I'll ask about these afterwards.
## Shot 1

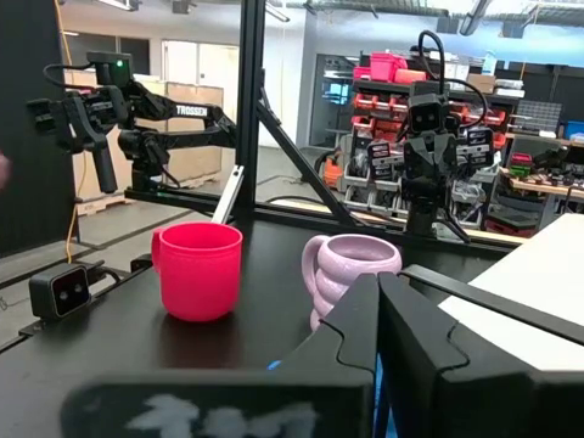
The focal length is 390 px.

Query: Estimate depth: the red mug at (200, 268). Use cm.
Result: Somewhere near 40.1 cm.
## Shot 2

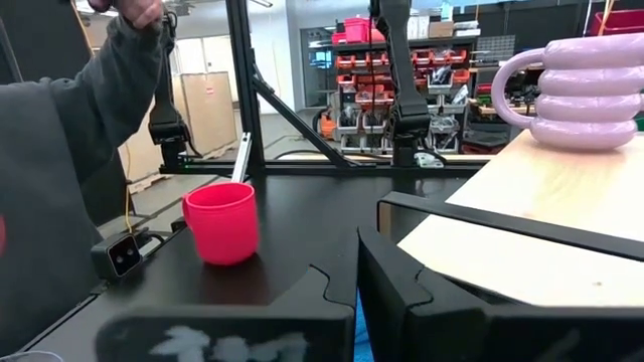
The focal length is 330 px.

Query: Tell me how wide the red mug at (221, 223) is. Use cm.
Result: About 8.6 cm, judging by the image.
